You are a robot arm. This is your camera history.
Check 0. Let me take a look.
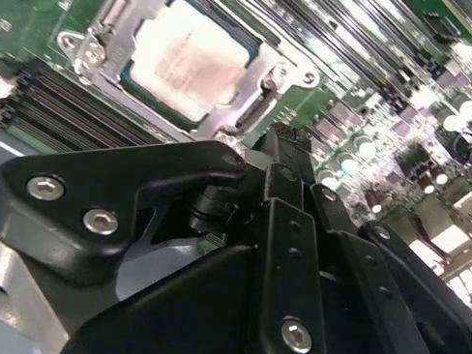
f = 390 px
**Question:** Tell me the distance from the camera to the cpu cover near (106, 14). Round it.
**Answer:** 6 inches.

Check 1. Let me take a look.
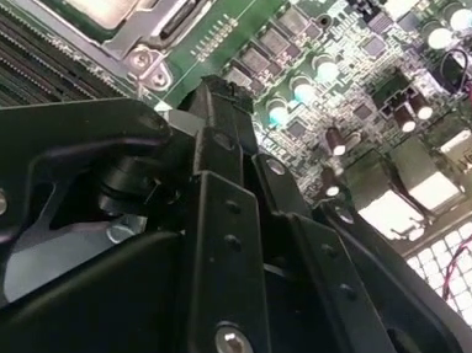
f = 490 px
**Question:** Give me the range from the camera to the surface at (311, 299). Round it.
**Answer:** 3 inches.

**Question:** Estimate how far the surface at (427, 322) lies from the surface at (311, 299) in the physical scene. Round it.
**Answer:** 1 inch.

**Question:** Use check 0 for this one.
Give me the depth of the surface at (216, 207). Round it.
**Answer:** 4 inches.

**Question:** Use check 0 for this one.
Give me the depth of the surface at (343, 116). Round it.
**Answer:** 7 inches.

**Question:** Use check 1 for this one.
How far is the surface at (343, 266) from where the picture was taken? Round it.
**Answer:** 4 inches.

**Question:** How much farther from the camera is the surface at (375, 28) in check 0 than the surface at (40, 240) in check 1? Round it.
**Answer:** 3 inches.

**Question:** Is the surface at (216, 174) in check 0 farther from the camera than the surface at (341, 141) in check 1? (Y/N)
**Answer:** N.

